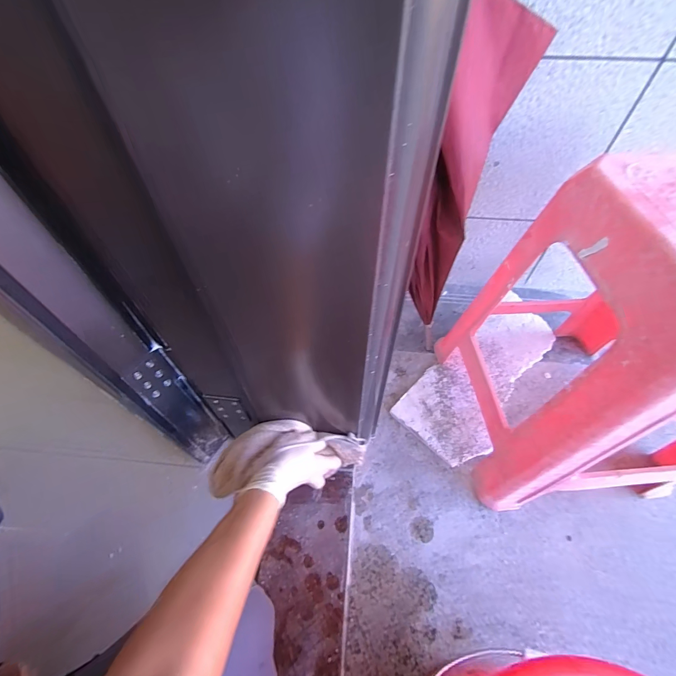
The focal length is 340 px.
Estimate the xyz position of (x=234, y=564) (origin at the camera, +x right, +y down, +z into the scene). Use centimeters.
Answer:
(-10.0, 21.9, 32.9)

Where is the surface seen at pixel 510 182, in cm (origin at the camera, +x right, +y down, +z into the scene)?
(36.4, -32.6, 71.8)

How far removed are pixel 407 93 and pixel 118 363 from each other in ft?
1.30

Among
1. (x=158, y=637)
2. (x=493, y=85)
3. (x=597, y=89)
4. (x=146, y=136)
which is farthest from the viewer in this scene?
(x=597, y=89)

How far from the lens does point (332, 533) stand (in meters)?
0.58

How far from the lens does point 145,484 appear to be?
662mm

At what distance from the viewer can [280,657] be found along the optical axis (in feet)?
1.64

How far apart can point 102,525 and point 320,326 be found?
53.5 centimetres

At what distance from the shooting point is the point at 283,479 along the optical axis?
41.3 cm

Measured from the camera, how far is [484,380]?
0.63 m

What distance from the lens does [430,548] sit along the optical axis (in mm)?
602

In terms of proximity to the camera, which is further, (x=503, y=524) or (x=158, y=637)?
(x=503, y=524)

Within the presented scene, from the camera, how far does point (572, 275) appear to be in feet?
2.97

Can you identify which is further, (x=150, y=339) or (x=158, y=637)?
(x=150, y=339)

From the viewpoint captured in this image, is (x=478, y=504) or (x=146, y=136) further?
(x=478, y=504)

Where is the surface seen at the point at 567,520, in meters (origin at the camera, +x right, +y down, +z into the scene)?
(0.421, 0.334, 0.625)

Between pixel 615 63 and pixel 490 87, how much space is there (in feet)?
0.72

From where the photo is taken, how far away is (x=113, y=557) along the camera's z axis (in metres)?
0.58

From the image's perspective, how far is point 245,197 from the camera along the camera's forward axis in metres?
0.48

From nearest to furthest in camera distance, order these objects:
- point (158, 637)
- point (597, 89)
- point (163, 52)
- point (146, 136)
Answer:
point (158, 637)
point (163, 52)
point (146, 136)
point (597, 89)

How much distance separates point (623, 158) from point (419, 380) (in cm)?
50.3

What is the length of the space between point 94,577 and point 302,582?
0.35 metres

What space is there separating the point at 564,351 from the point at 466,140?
1.852 ft
